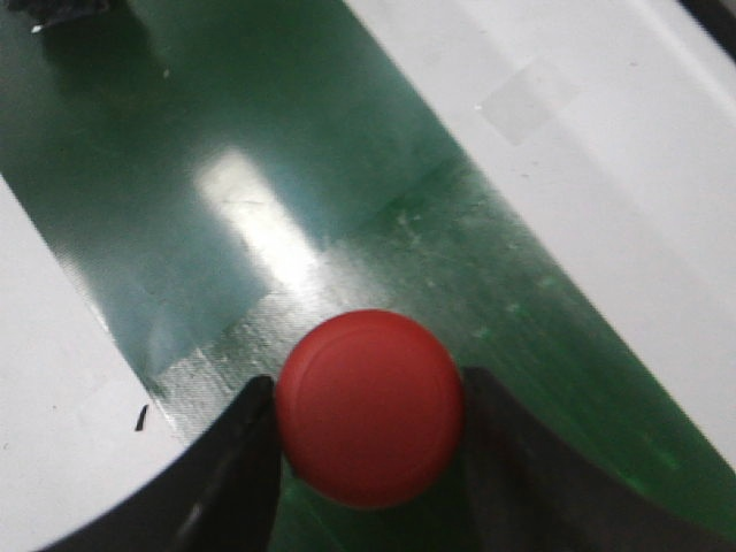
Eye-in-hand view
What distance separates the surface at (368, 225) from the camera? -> Looks like 21.4 cm.
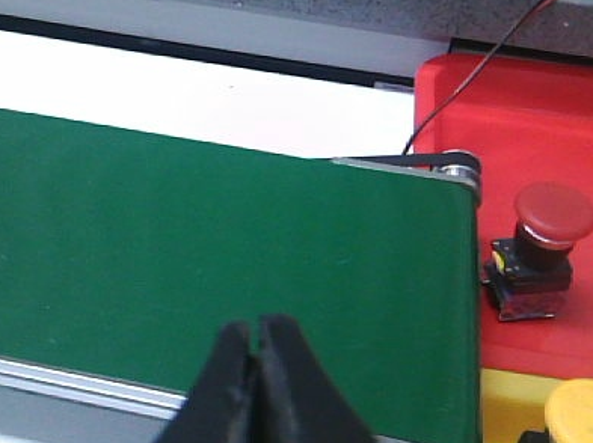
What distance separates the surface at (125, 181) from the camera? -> Looks like 37.4 cm.
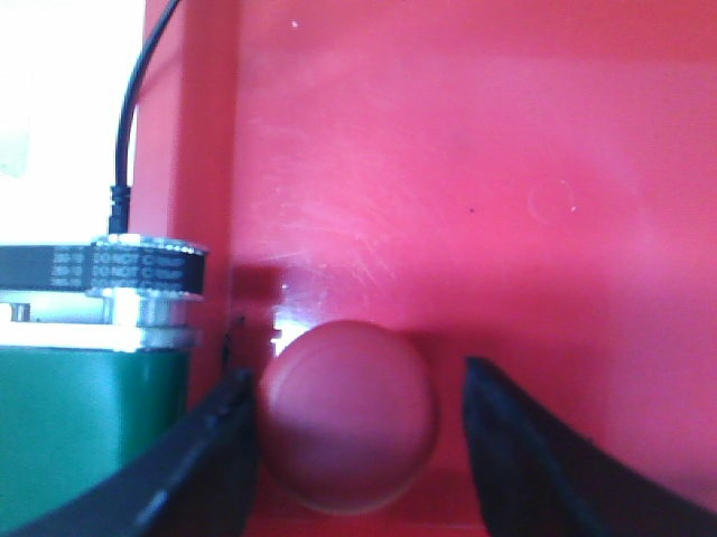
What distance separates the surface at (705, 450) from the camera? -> Looks like 18.5 cm.
